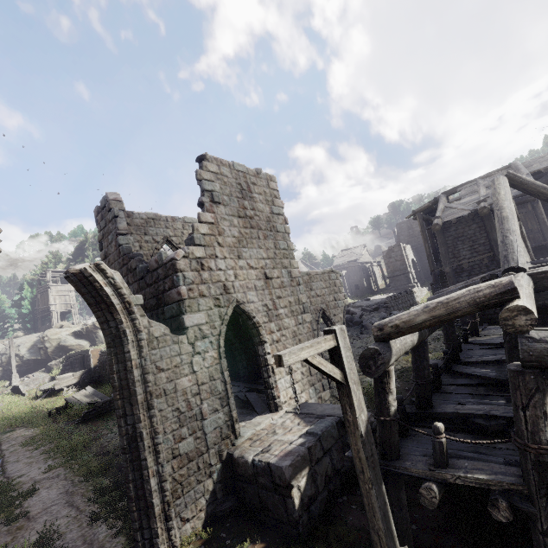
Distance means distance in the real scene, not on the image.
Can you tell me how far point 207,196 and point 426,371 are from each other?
28.4 feet

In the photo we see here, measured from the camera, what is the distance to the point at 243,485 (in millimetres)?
7262

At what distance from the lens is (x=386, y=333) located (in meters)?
5.56

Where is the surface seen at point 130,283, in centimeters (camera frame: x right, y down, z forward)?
(-540, 34, 1040)

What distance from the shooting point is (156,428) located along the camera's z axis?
6.51 m

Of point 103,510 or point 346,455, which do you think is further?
point 103,510

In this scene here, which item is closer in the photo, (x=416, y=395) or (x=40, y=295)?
(x=416, y=395)

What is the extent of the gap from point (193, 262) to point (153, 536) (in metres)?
6.66

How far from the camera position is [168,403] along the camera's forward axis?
7.07m

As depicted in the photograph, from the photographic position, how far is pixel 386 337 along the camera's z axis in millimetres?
5589

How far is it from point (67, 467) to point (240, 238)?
10.7 m

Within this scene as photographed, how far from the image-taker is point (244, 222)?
1083 cm

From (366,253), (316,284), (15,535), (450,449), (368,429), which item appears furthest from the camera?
(366,253)

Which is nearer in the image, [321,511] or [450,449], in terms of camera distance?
[450,449]

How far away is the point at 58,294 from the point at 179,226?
35.7m

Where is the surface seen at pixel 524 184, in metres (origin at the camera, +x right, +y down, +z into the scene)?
(8.29, -2.97, 9.19)

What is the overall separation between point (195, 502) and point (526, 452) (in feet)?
23.3

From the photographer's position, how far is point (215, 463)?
24.6ft

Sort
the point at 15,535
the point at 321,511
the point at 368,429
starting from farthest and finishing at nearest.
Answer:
the point at 15,535 → the point at 321,511 → the point at 368,429

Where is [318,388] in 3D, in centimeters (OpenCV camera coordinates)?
(184, 477, 1149)

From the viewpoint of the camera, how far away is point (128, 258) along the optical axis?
10448mm

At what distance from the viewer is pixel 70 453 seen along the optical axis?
1122cm

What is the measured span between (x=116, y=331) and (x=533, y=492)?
8160 mm
